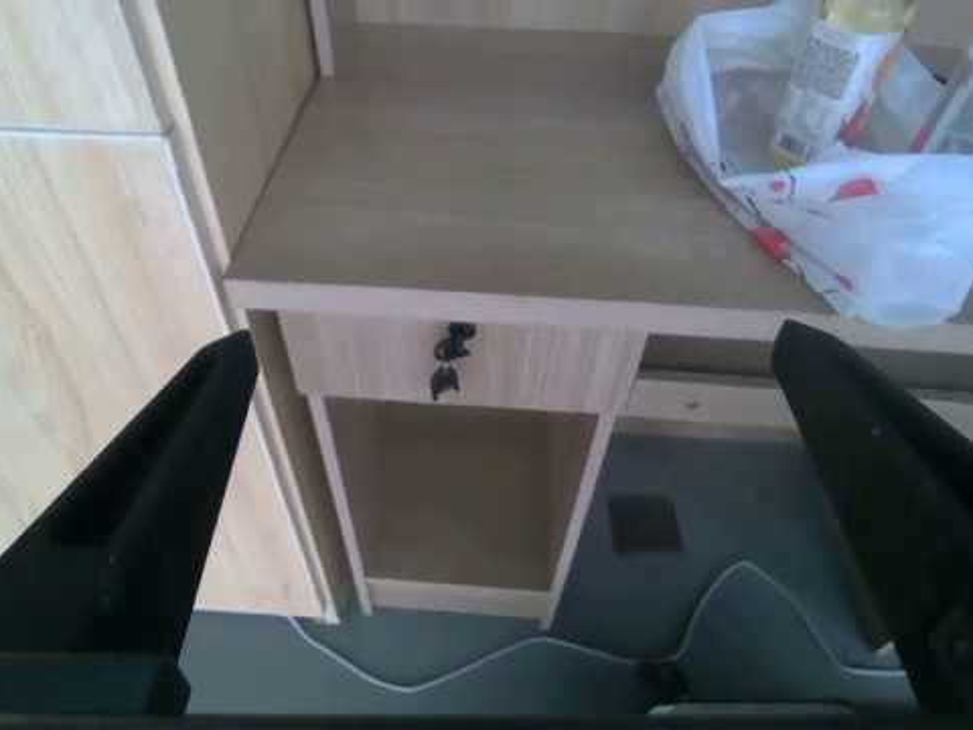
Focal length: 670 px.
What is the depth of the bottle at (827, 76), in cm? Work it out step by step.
True size: about 6.5 cm
Endpoints: (798, 65), (875, 95)
Apparent size = sqrt((875 - 798)^2 + (95 - 65)^2) = 83 px
Depth = focal length * true size / apparent size = 670 * 6.5 / 83 = 52.5 cm
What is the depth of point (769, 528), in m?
1.120
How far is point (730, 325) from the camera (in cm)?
48.5
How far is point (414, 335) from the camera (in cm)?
53.4
